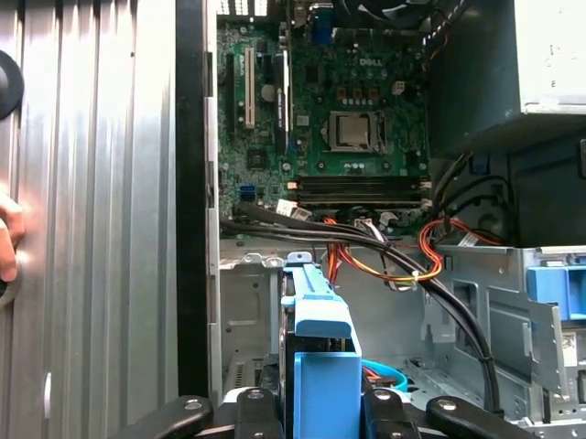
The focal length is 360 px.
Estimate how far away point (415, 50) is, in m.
0.418
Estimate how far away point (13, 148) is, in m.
0.390
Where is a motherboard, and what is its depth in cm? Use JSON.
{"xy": [322, 130], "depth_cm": 40.1}
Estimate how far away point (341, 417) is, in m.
0.107
